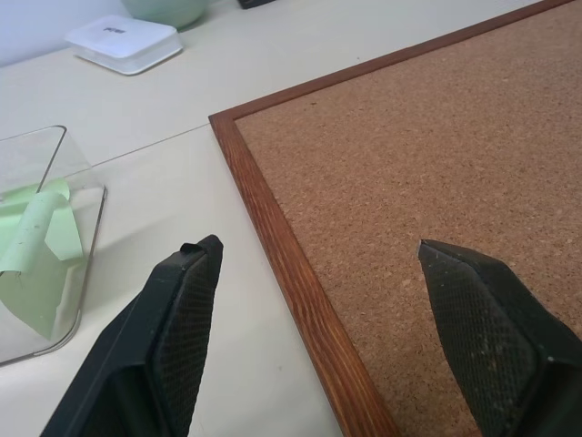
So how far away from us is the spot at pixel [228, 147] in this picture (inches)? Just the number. 11.1
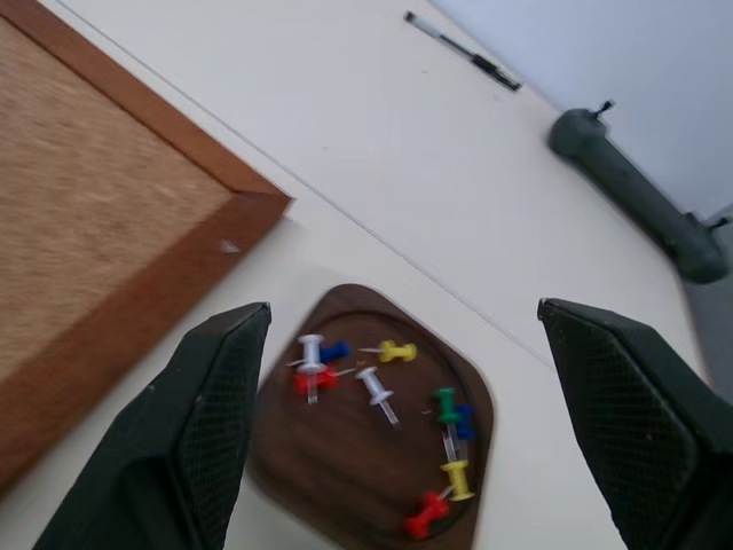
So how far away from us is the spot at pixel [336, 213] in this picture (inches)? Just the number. 9.1
